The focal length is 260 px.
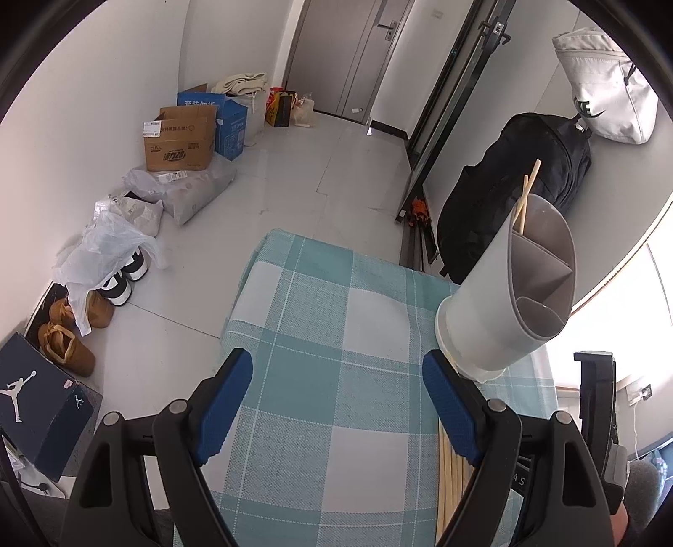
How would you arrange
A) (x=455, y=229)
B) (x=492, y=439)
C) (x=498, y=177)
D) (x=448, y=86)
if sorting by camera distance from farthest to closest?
(x=448, y=86), (x=455, y=229), (x=498, y=177), (x=492, y=439)

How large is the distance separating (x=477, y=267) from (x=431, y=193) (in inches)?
44.17

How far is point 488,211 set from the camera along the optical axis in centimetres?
44.2

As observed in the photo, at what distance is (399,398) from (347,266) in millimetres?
157

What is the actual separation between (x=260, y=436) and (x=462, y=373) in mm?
204

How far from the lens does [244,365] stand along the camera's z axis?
4.01 inches

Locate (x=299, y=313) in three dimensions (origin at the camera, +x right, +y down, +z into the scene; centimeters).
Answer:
(-3.4, 2.5, 24.5)

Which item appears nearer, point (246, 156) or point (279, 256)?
point (279, 256)

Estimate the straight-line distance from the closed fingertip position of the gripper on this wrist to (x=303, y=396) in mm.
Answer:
91

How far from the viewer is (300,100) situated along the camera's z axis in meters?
1.526

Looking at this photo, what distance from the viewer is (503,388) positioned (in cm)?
25.2

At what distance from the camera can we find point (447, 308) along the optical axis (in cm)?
26.9

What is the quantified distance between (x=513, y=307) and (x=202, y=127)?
98.4 cm

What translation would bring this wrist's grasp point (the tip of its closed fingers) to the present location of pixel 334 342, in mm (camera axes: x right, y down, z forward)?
(-1, 16, 107)

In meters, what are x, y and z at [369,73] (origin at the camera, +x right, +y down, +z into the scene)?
(0.286, -1.839, 1.660)

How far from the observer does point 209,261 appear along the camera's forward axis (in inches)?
29.60

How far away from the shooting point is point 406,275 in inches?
12.63

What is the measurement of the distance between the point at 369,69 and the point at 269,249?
2294mm

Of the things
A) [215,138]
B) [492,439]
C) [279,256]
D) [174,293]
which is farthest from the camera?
[215,138]

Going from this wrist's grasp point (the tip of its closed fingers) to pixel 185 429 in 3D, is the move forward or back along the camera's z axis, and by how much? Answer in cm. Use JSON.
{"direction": "back", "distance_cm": 7.1}

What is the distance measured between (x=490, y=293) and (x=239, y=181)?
44.05 inches

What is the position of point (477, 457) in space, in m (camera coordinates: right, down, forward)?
(0.042, 0.050, 0.055)

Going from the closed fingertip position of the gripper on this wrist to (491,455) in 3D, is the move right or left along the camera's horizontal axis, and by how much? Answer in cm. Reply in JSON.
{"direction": "right", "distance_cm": 4.2}

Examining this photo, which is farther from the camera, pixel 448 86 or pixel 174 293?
pixel 448 86

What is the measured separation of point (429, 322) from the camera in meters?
0.285

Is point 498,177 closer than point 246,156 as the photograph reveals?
Yes

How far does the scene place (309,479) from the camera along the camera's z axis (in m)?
0.157
